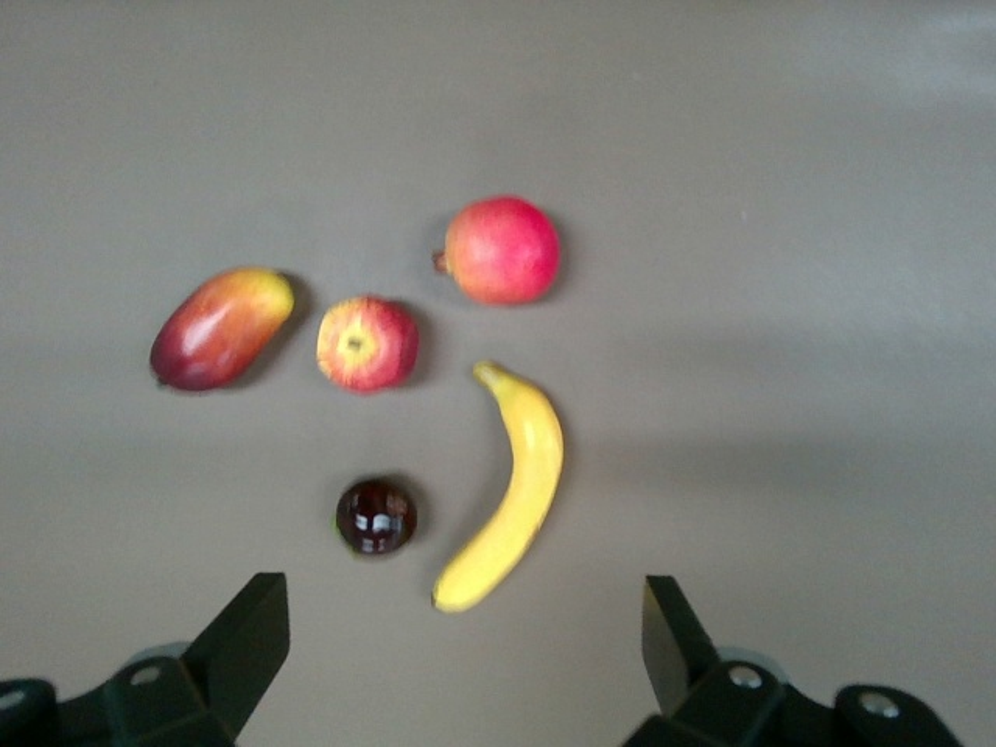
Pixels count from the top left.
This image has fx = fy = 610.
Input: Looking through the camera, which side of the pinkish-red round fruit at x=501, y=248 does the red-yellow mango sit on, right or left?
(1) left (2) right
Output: 1
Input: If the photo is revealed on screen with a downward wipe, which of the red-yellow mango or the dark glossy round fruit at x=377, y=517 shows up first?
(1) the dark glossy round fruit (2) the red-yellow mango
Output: 2
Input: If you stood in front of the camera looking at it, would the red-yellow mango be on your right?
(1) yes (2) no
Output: 1
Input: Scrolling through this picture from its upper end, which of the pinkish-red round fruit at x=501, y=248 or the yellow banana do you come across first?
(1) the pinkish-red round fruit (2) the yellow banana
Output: 1
